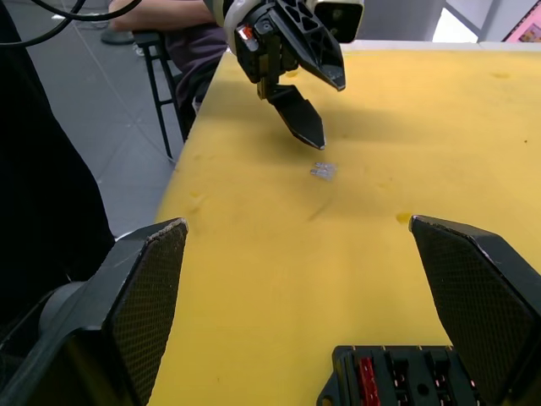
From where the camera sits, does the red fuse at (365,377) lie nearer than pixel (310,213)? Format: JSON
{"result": true}
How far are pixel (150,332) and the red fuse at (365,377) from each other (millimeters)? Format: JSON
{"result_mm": 104}
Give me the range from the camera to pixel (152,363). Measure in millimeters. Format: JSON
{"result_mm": 73}
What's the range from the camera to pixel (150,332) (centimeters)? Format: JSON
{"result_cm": 7.2}
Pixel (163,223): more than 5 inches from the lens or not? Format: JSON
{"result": false}
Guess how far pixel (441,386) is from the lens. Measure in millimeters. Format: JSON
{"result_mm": 141}
